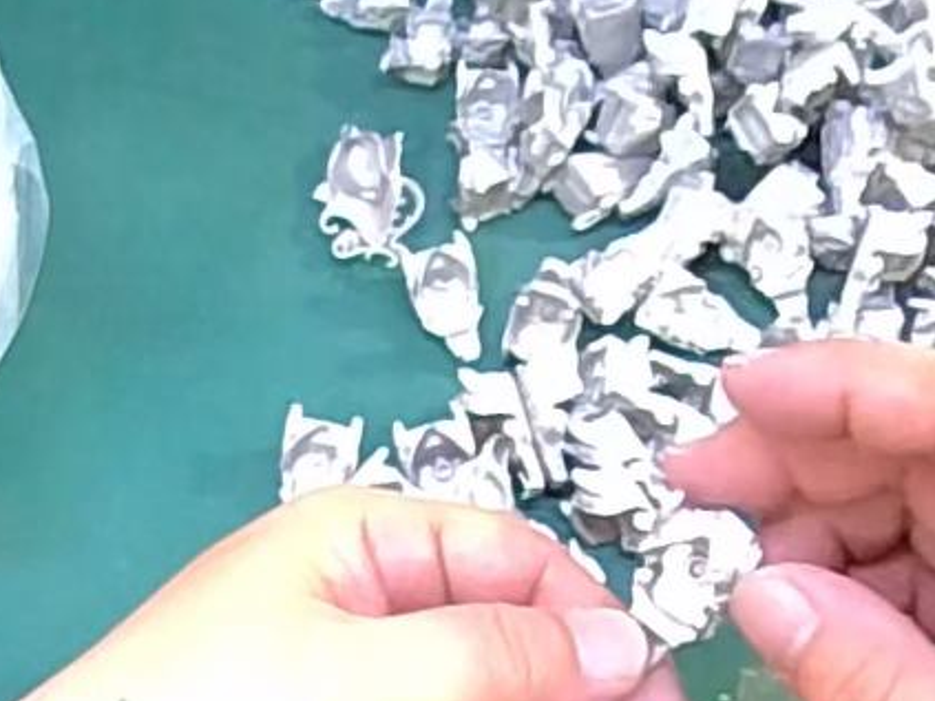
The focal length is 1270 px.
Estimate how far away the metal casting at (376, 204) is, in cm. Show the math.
Endpoints: (368, 130), (368, 259)
True size ≈ 3.6 cm
Size in the image = 259 − 130 = 129 px
Distance from the camera = focal length × true size ÷ size in the image = 1270 × 3.6 ÷ 129 = 35.4 cm
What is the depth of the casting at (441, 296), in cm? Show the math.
Endpoints: (435, 246), (466, 362)
True size ≈ 3.1 cm
Size in the image = √((466 − 435)² + (362 − 246)²) = 120 px
Distance from the camera = focal length × true size ÷ size in the image = 1270 × 3.1 ÷ 120 = 32.8 cm
